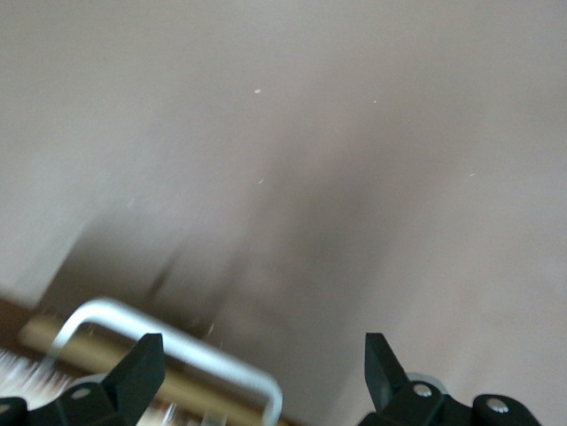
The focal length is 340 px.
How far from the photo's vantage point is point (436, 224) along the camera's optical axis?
1.534 ft

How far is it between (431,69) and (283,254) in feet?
1.022

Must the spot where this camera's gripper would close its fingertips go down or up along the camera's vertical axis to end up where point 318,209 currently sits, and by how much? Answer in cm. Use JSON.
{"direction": "up", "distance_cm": 7.2}

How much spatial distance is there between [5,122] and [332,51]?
1.200ft

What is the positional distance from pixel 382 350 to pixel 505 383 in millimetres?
515

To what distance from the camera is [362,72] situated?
0.430 m

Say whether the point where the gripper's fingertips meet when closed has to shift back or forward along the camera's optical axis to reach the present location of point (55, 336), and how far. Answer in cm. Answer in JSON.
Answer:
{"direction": "forward", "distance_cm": 10.1}

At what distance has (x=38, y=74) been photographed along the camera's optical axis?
34.9cm

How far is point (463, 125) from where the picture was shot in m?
0.468

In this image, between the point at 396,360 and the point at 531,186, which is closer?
the point at 396,360

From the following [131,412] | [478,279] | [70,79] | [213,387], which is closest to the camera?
[131,412]

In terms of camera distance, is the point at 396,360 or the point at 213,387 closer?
the point at 396,360

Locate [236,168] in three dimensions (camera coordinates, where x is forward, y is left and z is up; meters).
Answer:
(0.401, 0.059, 0.057)

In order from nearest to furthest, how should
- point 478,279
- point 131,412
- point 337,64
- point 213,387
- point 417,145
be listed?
1. point 131,412
2. point 213,387
3. point 337,64
4. point 417,145
5. point 478,279

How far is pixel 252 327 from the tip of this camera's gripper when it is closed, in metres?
0.263

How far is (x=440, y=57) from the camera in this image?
1.490ft

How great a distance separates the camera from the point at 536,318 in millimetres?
518

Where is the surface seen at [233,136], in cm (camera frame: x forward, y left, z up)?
(39.8, 6.1, 9.3)

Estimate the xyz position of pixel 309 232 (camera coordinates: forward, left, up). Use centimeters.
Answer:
(42.7, -2.9, -2.0)

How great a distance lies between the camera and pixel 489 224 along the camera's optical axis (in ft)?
1.600

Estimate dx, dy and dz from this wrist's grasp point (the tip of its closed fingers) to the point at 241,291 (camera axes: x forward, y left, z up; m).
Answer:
(0.246, 0.043, -0.027)

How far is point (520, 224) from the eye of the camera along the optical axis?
501mm

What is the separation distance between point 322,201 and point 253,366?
0.218m

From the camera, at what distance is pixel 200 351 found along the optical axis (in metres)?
0.285

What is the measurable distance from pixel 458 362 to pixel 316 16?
50.2 centimetres

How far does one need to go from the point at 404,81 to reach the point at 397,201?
15.6cm
